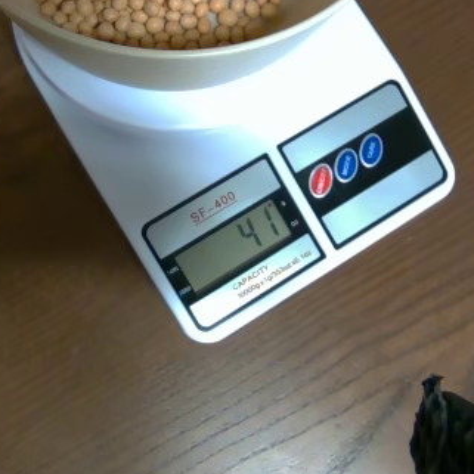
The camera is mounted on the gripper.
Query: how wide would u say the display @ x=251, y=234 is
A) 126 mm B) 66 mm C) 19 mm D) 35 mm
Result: C
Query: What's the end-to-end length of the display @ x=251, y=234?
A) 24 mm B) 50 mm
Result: B
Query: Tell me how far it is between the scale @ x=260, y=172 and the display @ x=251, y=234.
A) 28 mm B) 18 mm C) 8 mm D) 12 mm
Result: A
